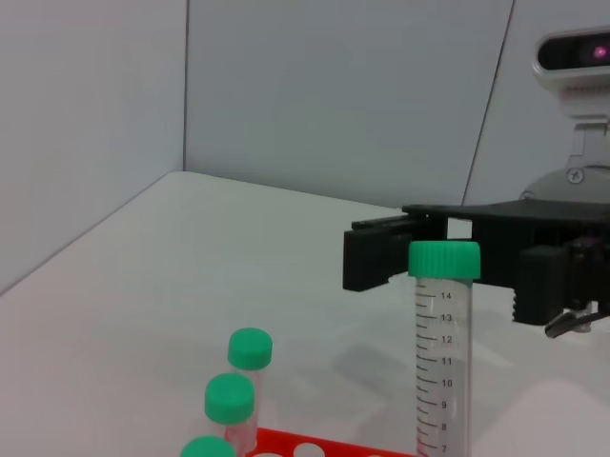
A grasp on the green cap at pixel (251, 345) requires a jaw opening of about 2.0 cm.
